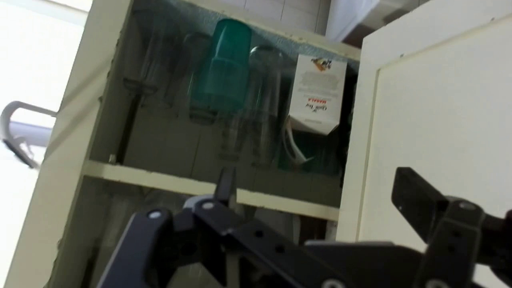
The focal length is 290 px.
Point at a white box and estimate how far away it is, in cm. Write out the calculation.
Pixel: (318, 93)
Edge pixels: (311, 132), (324, 58)
Span in the image = √((324 − 311)² + (132 − 58)²) = 75 px
Physical span ≈ 14.3 cm
Distance from the camera = focal length × physical span ÷ span in the image = 290 × 14.3 ÷ 75 = 55.3 cm
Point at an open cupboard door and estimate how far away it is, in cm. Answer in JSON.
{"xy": [440, 132], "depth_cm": 34.8}
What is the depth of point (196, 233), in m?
0.11
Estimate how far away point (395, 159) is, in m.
0.40
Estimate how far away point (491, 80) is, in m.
0.31
